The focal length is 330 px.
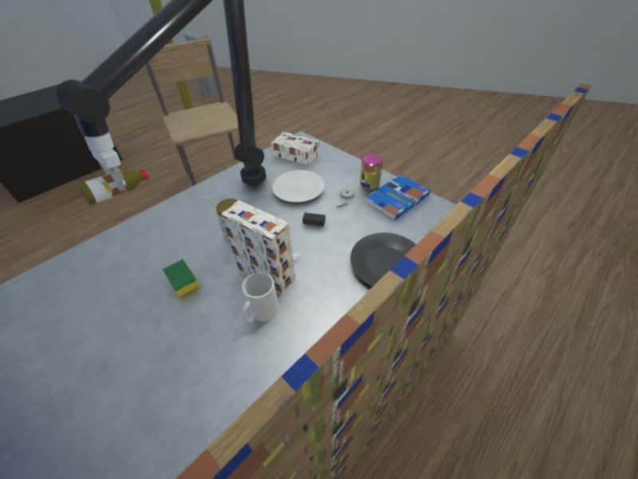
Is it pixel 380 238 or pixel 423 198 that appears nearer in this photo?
pixel 380 238

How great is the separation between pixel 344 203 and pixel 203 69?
1.609 m

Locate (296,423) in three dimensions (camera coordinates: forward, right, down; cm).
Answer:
(33.8, -2.4, 19.0)

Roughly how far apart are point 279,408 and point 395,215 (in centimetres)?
86.3

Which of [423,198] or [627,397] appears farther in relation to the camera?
[627,397]

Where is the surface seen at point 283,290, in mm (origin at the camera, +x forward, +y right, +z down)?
(877, -95, 136)

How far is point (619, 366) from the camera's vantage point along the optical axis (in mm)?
1413

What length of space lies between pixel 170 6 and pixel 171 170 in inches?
76.43

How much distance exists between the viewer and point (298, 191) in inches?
46.63

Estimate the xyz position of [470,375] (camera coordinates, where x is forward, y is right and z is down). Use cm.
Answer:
(140.0, 65.1, 58.3)

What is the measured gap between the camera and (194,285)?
0.896 meters

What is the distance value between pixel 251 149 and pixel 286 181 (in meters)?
0.172

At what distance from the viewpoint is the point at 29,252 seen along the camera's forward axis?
1.964 metres

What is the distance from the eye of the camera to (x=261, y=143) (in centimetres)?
278.5

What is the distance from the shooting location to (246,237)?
0.789 metres

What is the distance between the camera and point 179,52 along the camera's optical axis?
6.505ft

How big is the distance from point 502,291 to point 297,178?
123.2 cm

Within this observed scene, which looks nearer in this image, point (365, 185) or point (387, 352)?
point (387, 352)

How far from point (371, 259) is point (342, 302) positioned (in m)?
0.167

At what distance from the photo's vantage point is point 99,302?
88.0cm

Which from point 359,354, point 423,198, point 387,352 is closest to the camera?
point 359,354

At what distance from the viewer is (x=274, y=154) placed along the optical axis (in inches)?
53.42

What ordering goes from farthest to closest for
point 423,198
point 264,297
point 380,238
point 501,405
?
point 501,405 > point 423,198 > point 380,238 > point 264,297
